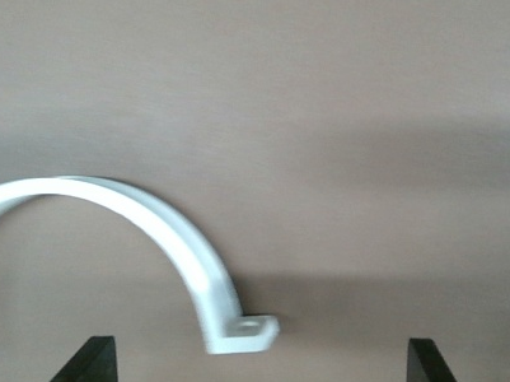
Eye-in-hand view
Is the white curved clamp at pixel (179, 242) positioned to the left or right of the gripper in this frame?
left

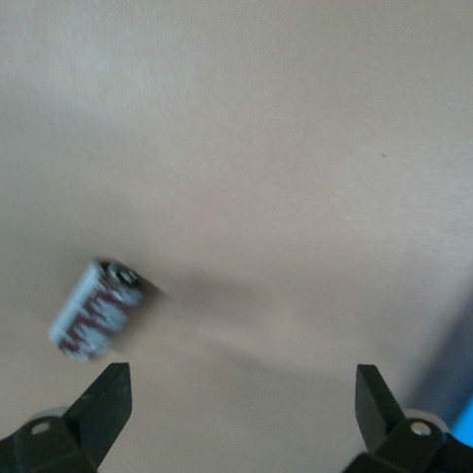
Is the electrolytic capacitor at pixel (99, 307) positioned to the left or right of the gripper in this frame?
left

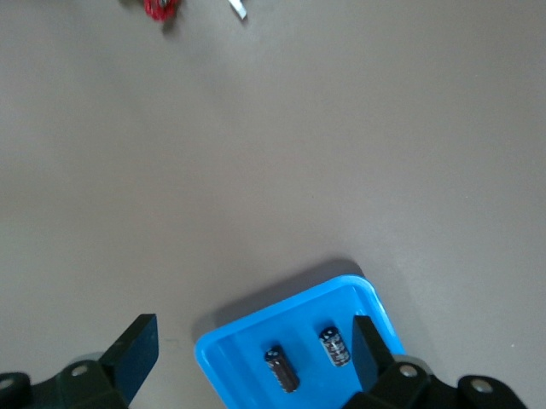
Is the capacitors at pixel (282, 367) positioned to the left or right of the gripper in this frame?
right

